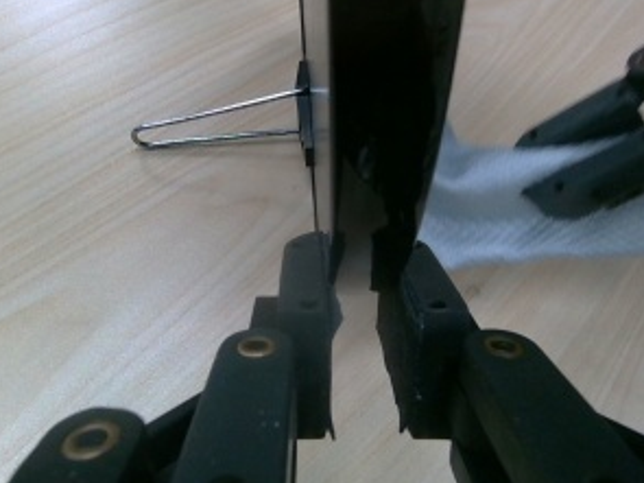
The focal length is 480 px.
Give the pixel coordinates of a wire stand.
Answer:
(212, 123)

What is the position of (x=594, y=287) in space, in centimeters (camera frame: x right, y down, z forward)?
(12.0, 2.0, 21.1)

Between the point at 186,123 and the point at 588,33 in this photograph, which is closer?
the point at 186,123

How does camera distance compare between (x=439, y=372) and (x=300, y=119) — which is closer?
(x=439, y=372)

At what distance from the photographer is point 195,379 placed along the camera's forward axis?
16.2 cm

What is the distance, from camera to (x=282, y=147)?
0.210 meters

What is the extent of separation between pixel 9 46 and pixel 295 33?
0.132 meters

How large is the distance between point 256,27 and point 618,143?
172 mm

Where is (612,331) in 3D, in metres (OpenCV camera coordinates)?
(0.123, 0.038, 0.203)

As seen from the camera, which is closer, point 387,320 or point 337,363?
point 387,320

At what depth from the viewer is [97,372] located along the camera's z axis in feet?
0.516

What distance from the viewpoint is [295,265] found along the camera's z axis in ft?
0.308

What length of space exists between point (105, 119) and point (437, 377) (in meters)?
0.181

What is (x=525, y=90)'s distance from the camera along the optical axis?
0.256m

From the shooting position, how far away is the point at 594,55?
28.0 centimetres

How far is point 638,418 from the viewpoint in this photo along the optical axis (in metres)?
0.188

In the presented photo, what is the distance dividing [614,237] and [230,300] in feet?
0.451

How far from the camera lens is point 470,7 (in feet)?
0.906
